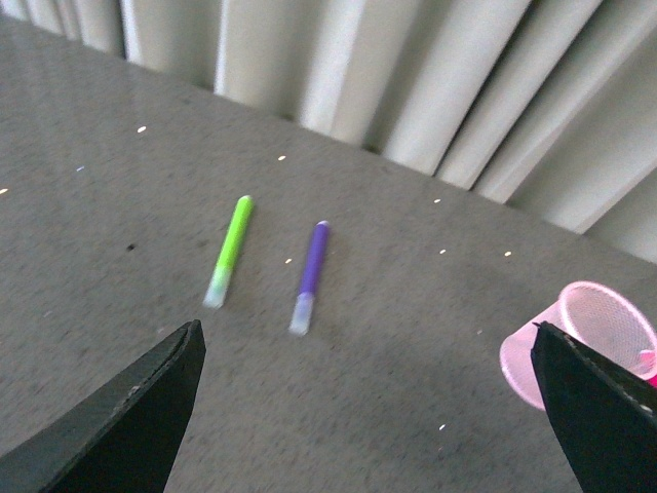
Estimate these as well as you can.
> Which is at a greater distance from the camera, the spot at pixel (540, 334) or the purple pen seen at (311, 275)?
purple pen seen at (311, 275)
> If you measured straight from the spot at pixel (121, 238) to the green marker seen at (229, 250) with a ruler, what would you get in cm? Number only.
9.9
> The purple pen seen at (311, 275) from the spot at pixel (642, 250), distance in cm? Number only.
52.1
> What distance is the green marker seen at (229, 250) from the camera at in cm? Number only.
38.7
> depth from camera for the spot at pixel (66, 466)
Measure in cm. Number only.
5.7
> Guess how far the spot at pixel (600, 270) is from the lens. Measure in cm. Number only.
54.4
> What depth would a depth sensor at the camera report for the spot at pixel (121, 238) in cm? Number only.
37.7
